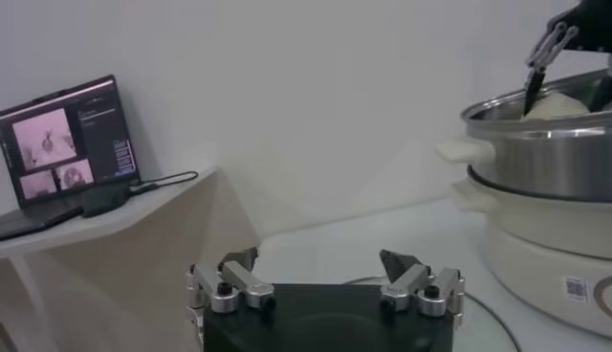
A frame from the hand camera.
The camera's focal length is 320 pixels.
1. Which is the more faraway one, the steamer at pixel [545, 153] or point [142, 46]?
point [142, 46]
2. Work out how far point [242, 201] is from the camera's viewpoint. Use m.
0.776
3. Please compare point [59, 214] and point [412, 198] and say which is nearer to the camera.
point [59, 214]
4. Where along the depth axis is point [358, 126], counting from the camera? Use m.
0.687
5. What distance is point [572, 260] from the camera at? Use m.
0.299
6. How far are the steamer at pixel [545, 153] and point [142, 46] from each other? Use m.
0.785
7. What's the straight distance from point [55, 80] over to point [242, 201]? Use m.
0.547
